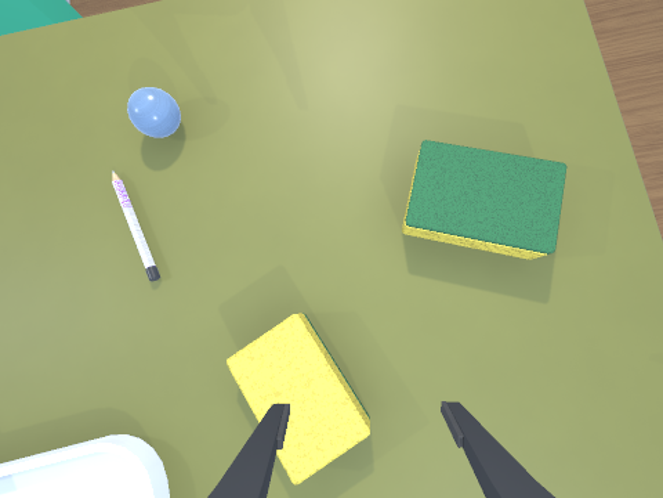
distance from camera to the ball at (154, 112) (cm)?
Answer:
29.2 centimeters.
quick q: the sponge at (308, 390) farther from cam than the pencil at (136, 228)? Reply YES or NO.
Answer:
NO.
Estimate the camera's range to the spot at pixel (287, 60). Report lengths in cm.
Answer:
32.9 centimeters.
checking depth order, the spot at pixel (637, 83) or the spot at pixel (601, 245) nearer the camera?
Answer:
The spot at pixel (601, 245).
what is distance of the spot at pixel (20, 477) to the camera
Report lengths in cm.
Answer:
28.7 centimeters.
